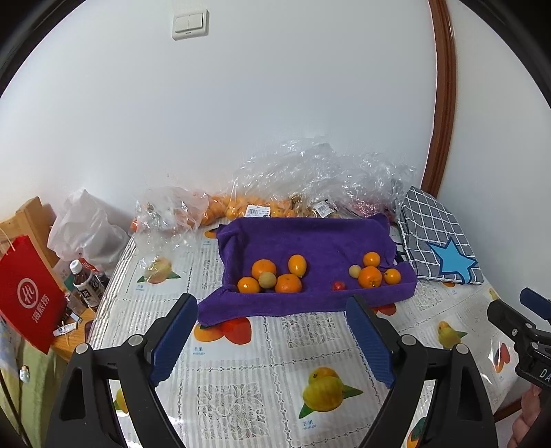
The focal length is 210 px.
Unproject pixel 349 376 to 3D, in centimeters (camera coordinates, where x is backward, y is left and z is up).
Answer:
(-22.3, -10.2, -18.1)

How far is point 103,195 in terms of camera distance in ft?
1.664

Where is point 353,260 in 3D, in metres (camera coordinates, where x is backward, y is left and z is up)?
(-0.400, -0.161, -0.042)

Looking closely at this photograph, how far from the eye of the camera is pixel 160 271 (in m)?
0.360

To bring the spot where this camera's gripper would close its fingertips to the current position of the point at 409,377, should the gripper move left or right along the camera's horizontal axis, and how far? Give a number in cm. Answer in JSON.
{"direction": "right", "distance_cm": 4.7}

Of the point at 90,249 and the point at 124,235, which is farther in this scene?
the point at 124,235

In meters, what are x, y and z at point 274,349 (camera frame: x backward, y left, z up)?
(-0.261, -0.004, -0.150)

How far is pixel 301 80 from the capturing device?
432 mm

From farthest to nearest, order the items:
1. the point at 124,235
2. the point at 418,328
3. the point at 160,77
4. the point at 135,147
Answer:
1. the point at 124,235
2. the point at 135,147
3. the point at 160,77
4. the point at 418,328

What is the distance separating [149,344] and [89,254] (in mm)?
541

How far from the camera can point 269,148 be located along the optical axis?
524mm

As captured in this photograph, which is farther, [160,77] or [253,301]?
[160,77]

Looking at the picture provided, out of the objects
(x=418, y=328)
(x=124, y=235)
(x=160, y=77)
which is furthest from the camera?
(x=124, y=235)

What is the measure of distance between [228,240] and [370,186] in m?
0.364

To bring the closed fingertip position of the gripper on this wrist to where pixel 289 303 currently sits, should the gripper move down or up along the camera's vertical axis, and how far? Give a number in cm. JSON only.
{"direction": "down", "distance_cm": 5.9}

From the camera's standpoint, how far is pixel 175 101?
41.4 cm

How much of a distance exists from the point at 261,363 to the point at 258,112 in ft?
1.749

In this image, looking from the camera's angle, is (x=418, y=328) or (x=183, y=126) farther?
(x=183, y=126)

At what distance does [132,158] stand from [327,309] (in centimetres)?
60.6

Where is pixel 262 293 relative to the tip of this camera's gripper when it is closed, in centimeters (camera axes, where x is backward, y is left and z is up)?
(-16.4, 1.3, -4.3)

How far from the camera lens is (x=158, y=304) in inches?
12.03

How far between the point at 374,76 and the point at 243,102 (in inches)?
15.37

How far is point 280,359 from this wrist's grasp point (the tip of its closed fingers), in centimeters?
17.2

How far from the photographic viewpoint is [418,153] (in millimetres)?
581

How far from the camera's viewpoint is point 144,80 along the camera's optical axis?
35.6 centimetres

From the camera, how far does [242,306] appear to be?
29.2cm

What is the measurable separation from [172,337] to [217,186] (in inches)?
20.99
